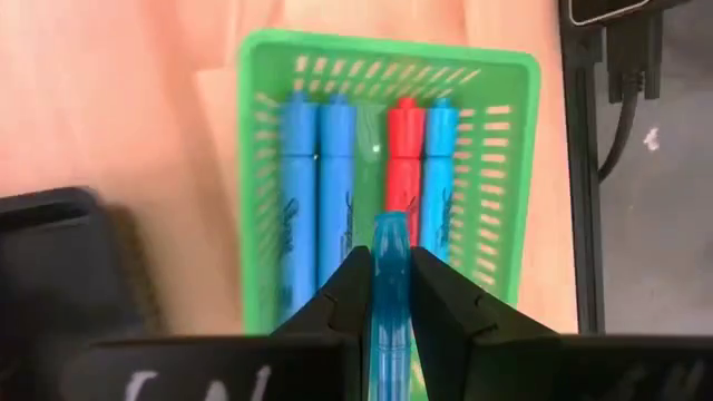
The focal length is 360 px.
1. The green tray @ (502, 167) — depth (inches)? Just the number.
6.2
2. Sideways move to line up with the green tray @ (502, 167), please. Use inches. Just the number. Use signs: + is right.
2.1
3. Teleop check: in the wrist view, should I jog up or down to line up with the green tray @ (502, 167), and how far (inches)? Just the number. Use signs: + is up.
0.6
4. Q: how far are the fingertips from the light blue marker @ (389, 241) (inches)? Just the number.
0.6
